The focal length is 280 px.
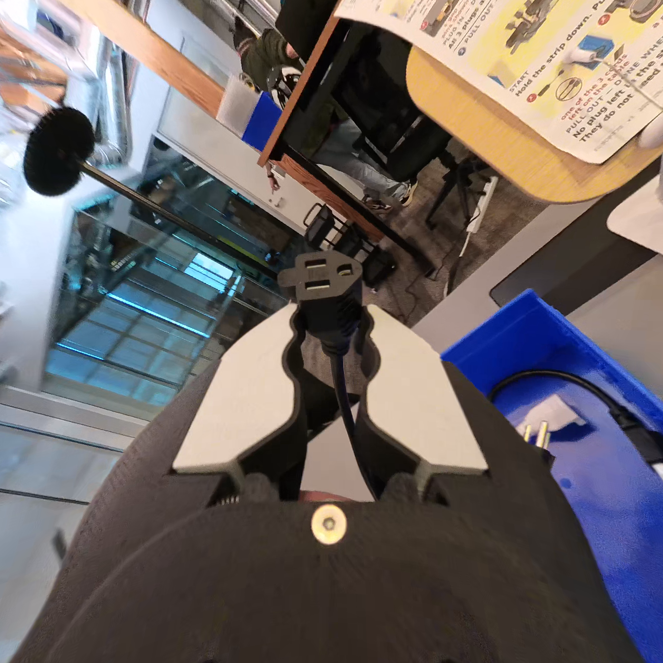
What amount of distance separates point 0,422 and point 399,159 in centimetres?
550.1

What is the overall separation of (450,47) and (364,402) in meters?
0.352

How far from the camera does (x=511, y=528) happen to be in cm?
5.2

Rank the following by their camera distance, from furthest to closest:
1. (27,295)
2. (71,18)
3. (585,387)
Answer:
(27,295), (71,18), (585,387)

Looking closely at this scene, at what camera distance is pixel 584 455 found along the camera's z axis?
11.08 inches

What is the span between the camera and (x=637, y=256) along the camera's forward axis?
0.320 meters

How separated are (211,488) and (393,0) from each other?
0.458 metres

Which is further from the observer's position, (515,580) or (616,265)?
(616,265)

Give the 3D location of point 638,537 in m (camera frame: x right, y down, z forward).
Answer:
(0.256, 0.172, 0.232)

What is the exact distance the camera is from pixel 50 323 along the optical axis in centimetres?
311.9

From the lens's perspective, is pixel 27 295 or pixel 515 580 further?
pixel 27 295

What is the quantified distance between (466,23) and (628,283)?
316mm

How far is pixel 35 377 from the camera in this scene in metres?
3.611

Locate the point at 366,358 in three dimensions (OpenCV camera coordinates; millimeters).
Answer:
(13, 10, 104)

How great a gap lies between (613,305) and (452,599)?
41.9 centimetres

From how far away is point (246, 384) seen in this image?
8.3cm

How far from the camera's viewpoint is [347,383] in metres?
2.067

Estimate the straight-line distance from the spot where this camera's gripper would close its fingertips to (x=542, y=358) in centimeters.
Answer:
33.9

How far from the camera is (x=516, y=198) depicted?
1511 mm

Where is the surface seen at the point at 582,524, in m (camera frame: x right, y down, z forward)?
(0.237, 0.181, 0.262)

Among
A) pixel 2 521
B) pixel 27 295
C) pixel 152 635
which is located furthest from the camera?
pixel 2 521

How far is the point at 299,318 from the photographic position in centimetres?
11.9

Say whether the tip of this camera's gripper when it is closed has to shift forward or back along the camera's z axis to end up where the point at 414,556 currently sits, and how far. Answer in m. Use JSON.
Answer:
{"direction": "back", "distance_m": 0.097}

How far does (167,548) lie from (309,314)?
86mm

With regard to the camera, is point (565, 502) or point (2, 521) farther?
point (2, 521)

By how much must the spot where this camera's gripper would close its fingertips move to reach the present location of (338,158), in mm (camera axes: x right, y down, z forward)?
(57, -1392, 2110)

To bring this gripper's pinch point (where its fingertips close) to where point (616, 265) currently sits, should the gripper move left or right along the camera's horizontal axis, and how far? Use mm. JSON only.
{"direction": "right", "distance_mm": 341}
